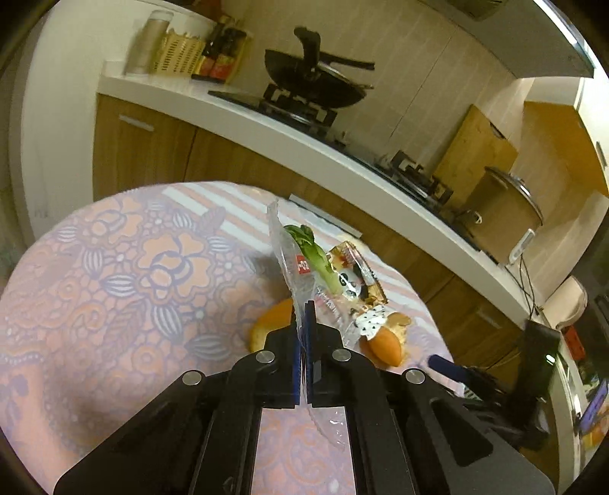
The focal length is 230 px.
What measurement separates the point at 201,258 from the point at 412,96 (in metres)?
0.918

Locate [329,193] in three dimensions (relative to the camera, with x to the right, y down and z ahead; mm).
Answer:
(41, -99, 385)

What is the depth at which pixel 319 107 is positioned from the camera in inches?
22.13

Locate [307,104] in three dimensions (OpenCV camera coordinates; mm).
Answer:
(8, -402, 549)

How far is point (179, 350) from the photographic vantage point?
0.153m

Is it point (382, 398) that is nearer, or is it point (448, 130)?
point (382, 398)

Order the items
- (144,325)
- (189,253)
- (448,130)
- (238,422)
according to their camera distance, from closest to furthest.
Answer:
(238,422), (144,325), (189,253), (448,130)

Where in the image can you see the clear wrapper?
(290, 262)

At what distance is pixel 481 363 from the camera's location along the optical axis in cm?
54.8

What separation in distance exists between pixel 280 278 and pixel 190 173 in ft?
1.061

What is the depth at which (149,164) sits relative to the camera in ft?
1.385

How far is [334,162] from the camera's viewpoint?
0.347 metres

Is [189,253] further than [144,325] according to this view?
Yes

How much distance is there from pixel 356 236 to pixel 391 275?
0.094 metres

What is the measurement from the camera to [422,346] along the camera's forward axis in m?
0.277

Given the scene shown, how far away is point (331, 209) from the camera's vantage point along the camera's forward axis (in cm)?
40.1

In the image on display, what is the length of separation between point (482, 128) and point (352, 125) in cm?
55.7

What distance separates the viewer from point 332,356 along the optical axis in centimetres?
7.9
